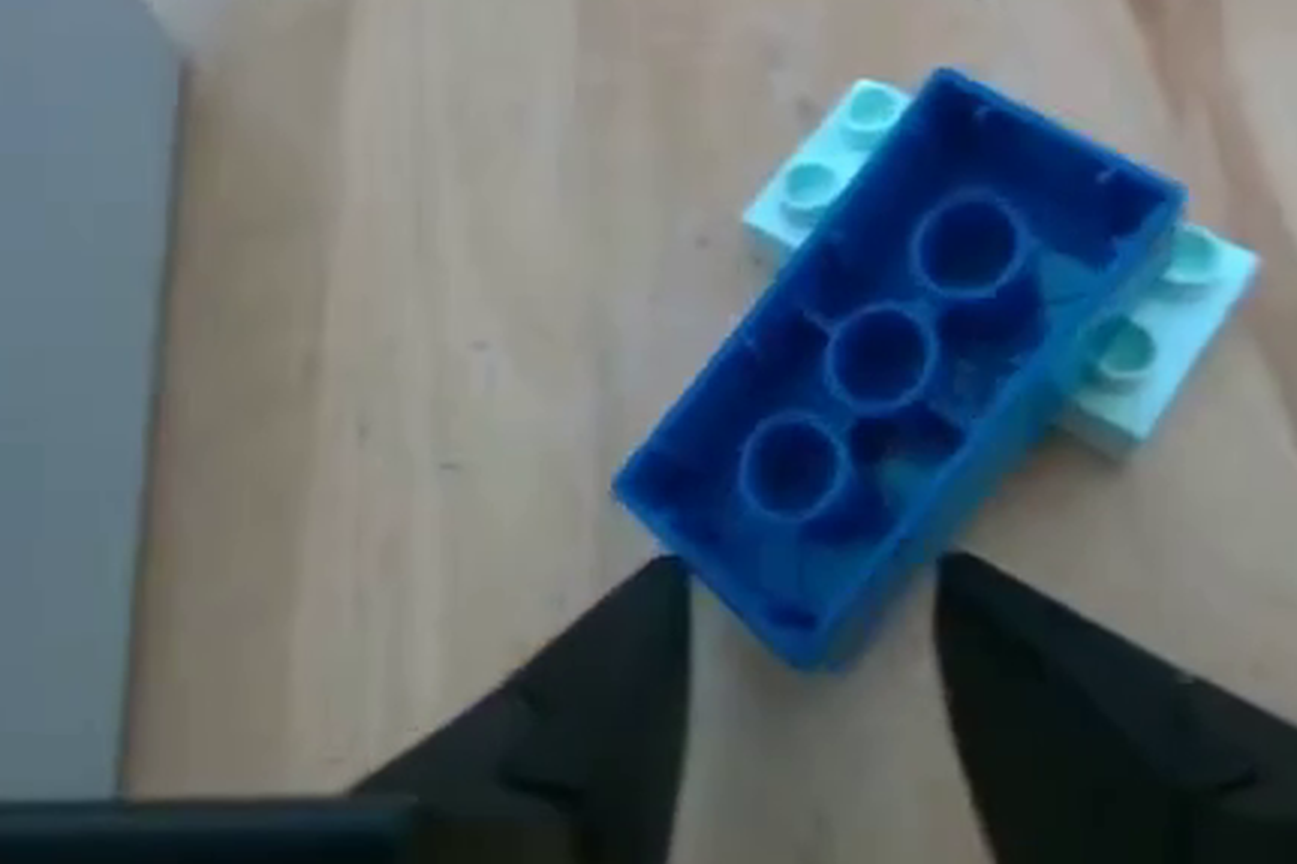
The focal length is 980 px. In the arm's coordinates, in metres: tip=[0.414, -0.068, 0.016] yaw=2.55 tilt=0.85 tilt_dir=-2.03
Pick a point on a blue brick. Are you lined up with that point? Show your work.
Blue brick: pixel (904, 407)
Spot straight below the gripper: (805, 587)
Offset right in the picture ~ 0.012 m
Offset up in the picture ~ 0.016 m
Picture right, in the arm's axes = (cos(yaw), sin(yaw)) = (cos(2.55), sin(2.55)) = (-0.830, 0.558)
Picture up, in the arm's axes = (-sin(yaw), cos(yaw)) = (-0.558, -0.830)
Move = offset right * picture right + offset up * picture up = 0.012 * (-0.830, 0.558) + 0.016 * (-0.558, -0.830) = (-0.019, -0.007) m
New position = tip + move = (0.414, -0.068) + (-0.019, -0.007) = (0.395, -0.075) m
Length of the move = sqrt((-0.019)**2 + (-0.007)**2) = 0.02025 m
Lined up (within 0.02 m)? 0.02025 >= 0.02, so no
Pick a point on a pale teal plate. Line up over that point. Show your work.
Pale teal plate: pixel (1160, 344)
Spot straight below the gripper: (805, 587)
Offset right in the picture ~ 0.045 m
Offset up in the picture ~ 0.029 m
Picture right, in the arm's axes = (cos(yaw), sin(yaw)) = (cos(2.55), sin(2.55)) = (-0.830, 0.558)
Picture up, in the arm's axes = (-sin(yaw), cos(yaw)) = (-0.558, -0.830)
Move = offset right * picture right + offset up * picture up = 0.045 * (-0.830, 0.558) + 0.029 * (-0.558, -0.830) = (-0.054, 0.001) m
New position = tip + move = (0.414, -0.068) + (-0.054, 0.001) = (0.360, -0.067) m
Length of the move = sqrt((-0.054)**2 + 0.001**2) = 0.054 m
Lined up already (within 0.02 m)? 0.054 >= 0.02, so no
